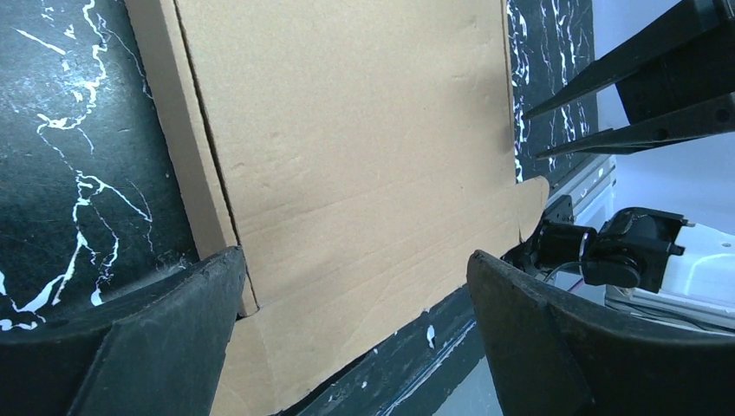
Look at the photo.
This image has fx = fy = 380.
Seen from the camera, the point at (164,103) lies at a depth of 18.6 centimetres.
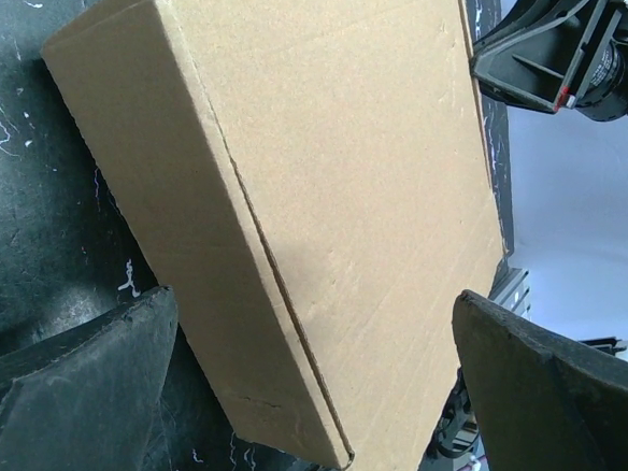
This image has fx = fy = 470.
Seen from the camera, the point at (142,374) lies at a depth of 12.1 centimetres.
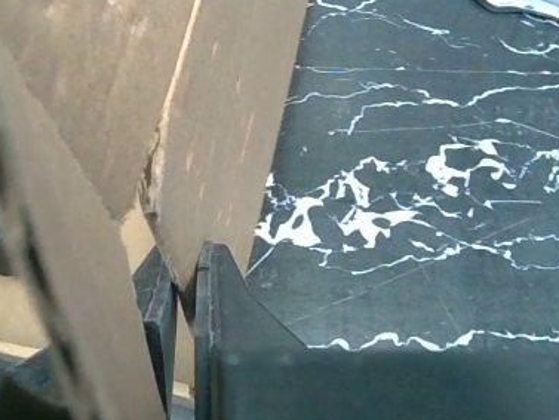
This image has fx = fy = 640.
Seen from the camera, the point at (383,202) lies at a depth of 34.4 centimetres.
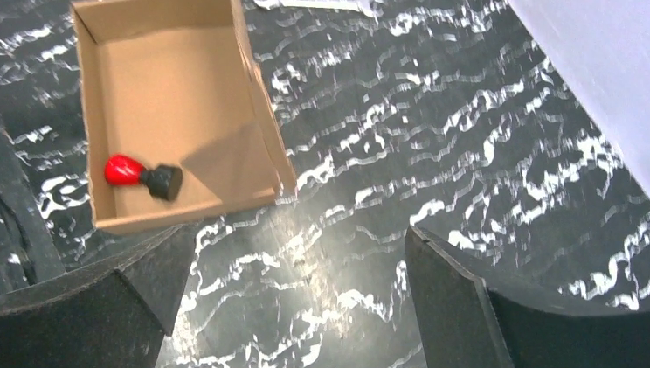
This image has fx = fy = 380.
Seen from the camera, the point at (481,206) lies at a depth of 49.4 centimetres.
